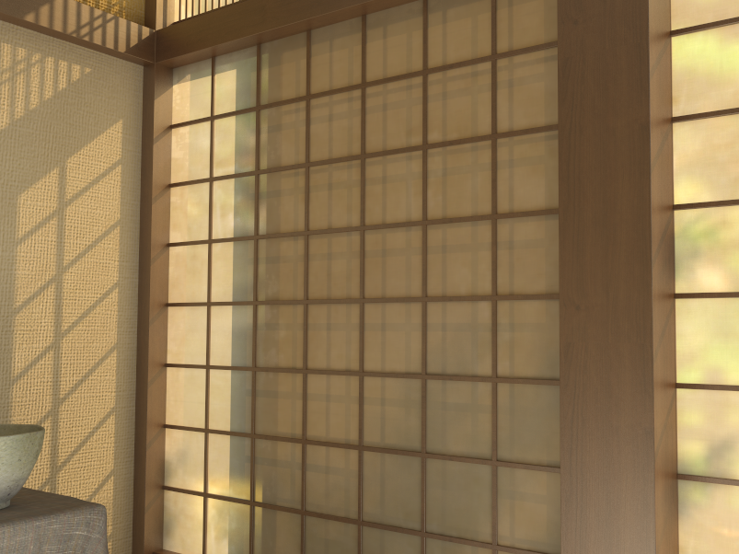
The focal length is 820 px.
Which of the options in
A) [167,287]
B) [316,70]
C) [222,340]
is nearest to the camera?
[316,70]

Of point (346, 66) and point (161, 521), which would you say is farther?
point (161, 521)

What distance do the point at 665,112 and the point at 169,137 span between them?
205cm

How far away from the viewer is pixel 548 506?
235 cm

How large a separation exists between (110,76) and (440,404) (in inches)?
74.8

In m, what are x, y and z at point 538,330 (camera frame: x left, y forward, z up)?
(-0.50, 2.40, -0.16)

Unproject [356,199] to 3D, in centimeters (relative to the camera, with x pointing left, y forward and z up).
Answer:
(4, 284, 27)

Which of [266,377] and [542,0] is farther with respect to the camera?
[266,377]

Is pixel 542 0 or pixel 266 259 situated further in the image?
pixel 266 259

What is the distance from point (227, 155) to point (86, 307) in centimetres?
81

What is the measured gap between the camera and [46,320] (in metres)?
3.05

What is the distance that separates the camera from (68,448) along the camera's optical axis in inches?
122

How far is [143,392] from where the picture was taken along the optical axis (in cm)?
333

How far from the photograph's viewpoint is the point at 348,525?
278 centimetres

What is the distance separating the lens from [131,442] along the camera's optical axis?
10.9ft

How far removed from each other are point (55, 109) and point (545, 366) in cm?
206

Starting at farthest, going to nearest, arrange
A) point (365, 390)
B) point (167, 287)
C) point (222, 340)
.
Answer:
point (167, 287) > point (222, 340) > point (365, 390)

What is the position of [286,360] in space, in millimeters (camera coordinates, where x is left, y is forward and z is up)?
(303, 2992, -305)

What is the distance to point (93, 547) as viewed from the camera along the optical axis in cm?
241

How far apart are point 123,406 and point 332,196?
4.09 ft

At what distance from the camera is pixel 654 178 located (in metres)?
2.16

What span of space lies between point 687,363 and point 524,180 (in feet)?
2.32

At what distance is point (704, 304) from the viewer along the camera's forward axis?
2228mm
